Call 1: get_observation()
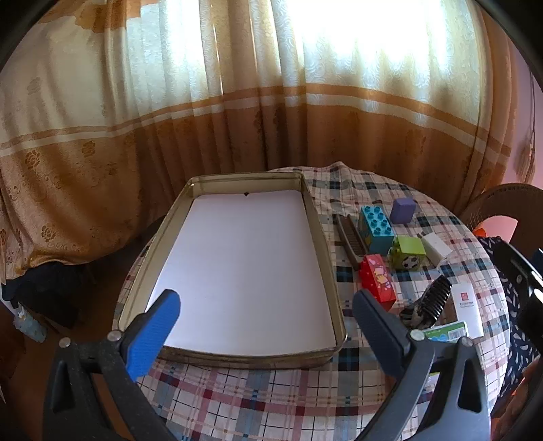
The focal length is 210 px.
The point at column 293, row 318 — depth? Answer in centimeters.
19.3 cm
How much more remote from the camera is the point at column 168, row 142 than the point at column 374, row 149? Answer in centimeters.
40.7 cm
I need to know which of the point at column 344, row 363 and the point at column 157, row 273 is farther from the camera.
the point at column 157, row 273
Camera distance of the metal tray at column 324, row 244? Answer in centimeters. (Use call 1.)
21.3 cm
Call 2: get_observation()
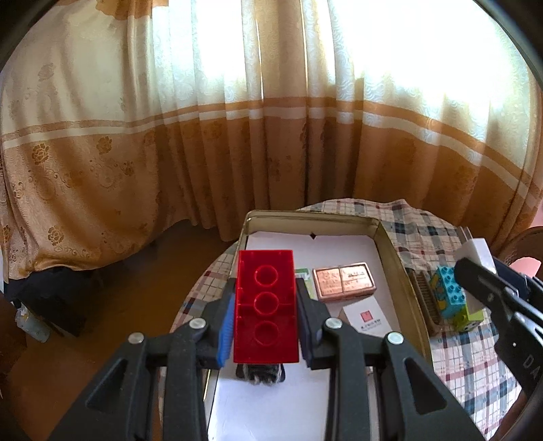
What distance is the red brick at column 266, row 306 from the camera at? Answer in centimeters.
10.1 cm
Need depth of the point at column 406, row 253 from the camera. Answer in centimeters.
27.8 cm
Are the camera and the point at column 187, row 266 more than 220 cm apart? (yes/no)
no
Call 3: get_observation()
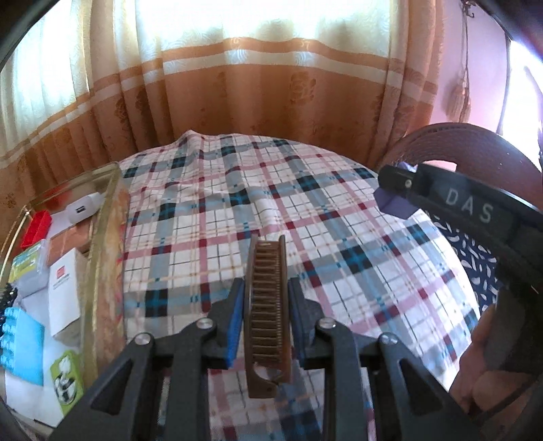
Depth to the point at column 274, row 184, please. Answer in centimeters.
23.3 cm
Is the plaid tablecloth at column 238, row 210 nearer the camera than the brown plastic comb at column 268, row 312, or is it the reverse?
the brown plastic comb
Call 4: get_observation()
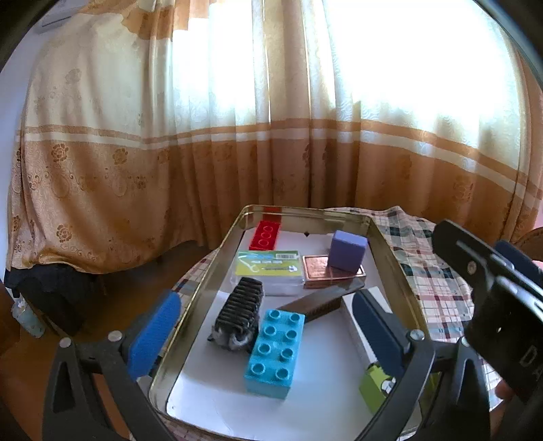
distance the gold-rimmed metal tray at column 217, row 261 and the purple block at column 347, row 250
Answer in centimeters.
13.7 cm
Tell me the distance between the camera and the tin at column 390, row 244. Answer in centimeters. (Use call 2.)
23.6 cm
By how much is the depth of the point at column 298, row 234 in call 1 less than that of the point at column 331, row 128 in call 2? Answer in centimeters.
24.0 cm
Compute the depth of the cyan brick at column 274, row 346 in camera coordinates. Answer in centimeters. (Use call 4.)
12.8 cm
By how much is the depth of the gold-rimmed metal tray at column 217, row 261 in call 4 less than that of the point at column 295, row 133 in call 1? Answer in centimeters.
38.3 cm
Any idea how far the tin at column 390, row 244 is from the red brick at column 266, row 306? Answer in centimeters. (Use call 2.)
21.2 cm
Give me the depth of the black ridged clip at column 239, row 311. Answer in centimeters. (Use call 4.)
15.0 cm
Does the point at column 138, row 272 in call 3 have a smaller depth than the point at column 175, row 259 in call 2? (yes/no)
yes
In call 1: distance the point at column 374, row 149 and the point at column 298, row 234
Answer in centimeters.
40.8 cm
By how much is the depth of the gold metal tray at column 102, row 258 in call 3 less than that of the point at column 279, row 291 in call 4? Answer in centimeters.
8.9 cm
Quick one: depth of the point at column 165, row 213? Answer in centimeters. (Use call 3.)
20.6 cm
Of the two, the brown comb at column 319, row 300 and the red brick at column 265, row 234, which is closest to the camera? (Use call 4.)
the brown comb
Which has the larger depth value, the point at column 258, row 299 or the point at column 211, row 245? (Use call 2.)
the point at column 211, row 245
